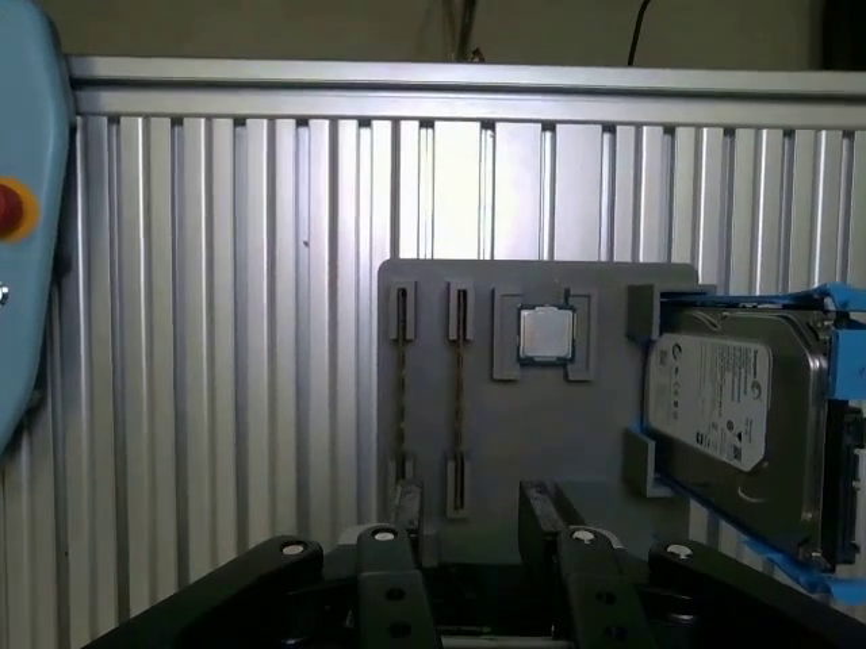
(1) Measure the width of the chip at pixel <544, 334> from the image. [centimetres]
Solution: Best guess: 3.3 centimetres.
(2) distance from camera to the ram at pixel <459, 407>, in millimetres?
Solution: Roughly 339 millimetres.
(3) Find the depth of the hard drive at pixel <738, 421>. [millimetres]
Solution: I'd estimate 244 millimetres.
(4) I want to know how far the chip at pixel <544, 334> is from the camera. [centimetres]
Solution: Roughly 33.0 centimetres.
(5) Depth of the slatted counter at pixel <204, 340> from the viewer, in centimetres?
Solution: It's roughly 34.6 centimetres from the lens.
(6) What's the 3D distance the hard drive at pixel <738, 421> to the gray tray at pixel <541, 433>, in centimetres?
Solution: Somewhere around 12.5 centimetres.
